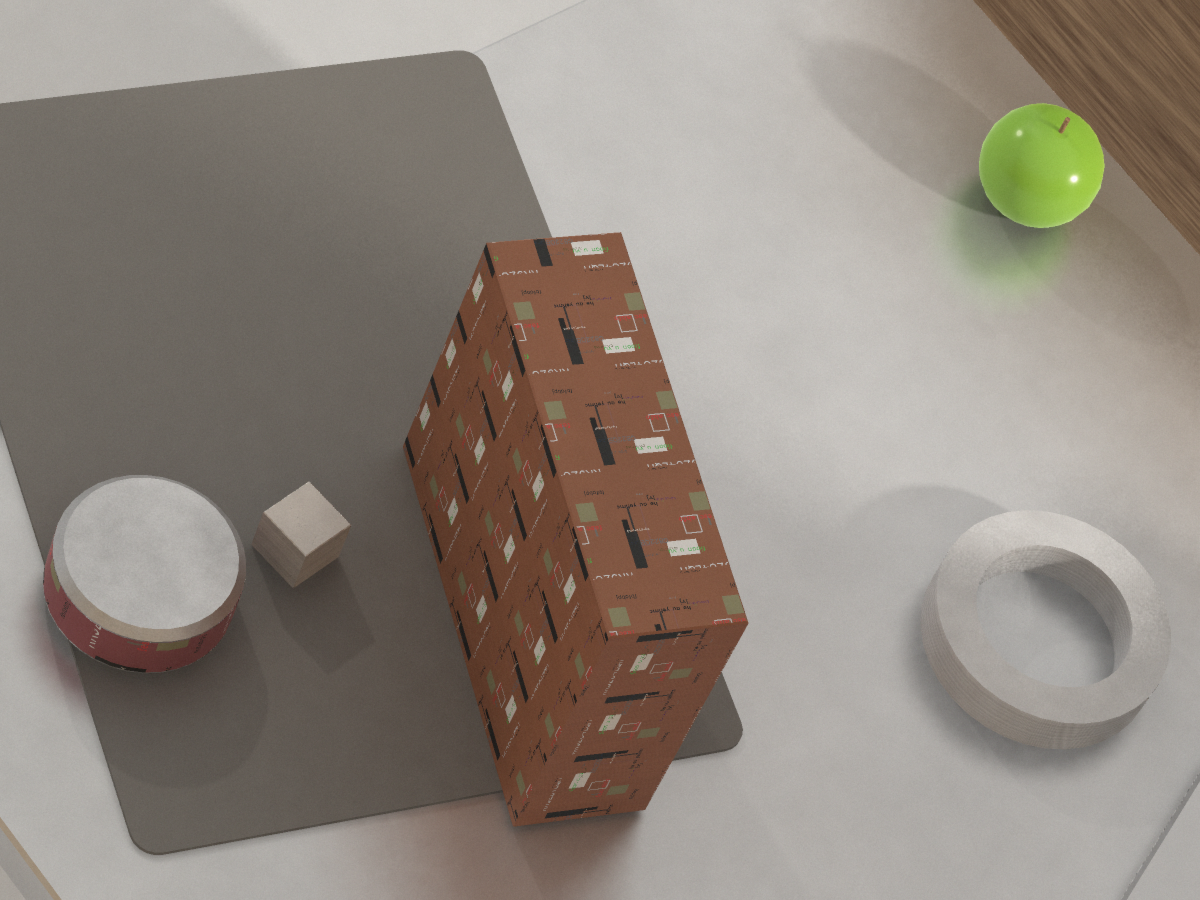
Seen from the camera, the box at 571,529 lies at a depth of 191 centimeters.
Relative to the camera, the can at 144,574 sits at a depth of 199 centimeters.
The front-to-back separation from point 551,620 back to point 736,181 is 30 centimeters.
Of the pair point 505,303 and point 1106,281, the one farther out is point 1106,281.
